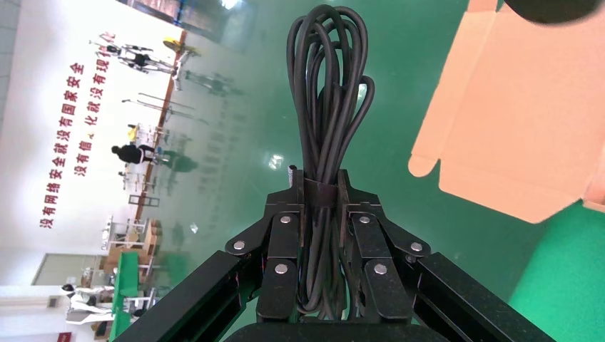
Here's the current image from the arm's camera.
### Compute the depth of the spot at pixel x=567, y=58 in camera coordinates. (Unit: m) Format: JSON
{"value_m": 0.381}

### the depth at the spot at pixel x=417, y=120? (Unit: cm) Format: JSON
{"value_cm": 57.4}

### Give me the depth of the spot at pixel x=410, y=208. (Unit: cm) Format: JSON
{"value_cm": 56.6}

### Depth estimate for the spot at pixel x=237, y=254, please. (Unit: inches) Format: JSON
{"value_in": 4.1}

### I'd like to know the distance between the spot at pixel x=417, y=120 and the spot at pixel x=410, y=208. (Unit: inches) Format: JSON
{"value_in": 6.4}

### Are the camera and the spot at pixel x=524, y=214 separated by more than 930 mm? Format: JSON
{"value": false}

